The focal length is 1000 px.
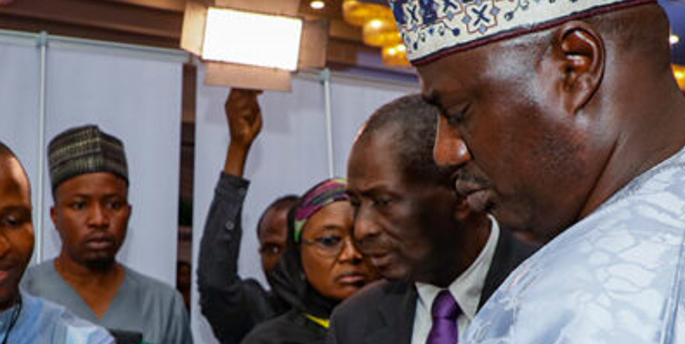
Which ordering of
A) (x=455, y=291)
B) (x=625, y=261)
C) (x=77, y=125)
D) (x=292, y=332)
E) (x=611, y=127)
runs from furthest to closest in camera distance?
(x=77, y=125) > (x=292, y=332) > (x=455, y=291) > (x=611, y=127) > (x=625, y=261)

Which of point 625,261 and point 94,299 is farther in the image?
point 94,299

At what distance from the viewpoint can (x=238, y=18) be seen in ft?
11.9

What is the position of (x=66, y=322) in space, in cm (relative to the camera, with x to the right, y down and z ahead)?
(-53, 29, 191)

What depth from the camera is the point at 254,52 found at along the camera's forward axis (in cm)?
368

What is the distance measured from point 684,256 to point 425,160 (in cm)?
134

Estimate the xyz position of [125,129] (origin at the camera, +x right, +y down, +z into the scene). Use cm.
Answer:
(-88, -17, 405)

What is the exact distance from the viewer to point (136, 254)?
4010mm

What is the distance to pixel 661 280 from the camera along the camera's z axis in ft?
2.27

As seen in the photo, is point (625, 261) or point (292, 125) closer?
point (625, 261)

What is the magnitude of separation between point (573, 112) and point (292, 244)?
2.53 metres

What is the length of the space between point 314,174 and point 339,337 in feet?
8.08

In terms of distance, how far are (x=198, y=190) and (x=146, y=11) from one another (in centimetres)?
414

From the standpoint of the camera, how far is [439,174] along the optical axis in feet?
6.66

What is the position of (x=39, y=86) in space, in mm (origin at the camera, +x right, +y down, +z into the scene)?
(-1171, -331, 3881)

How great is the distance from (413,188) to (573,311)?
4.43ft

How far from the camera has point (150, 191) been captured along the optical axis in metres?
4.08

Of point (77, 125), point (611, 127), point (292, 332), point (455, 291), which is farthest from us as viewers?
point (77, 125)

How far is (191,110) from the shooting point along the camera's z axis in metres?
7.83

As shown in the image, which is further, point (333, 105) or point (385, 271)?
point (333, 105)

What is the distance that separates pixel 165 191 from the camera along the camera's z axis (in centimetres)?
411

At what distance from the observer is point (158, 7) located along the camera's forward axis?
766 centimetres

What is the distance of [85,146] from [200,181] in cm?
71
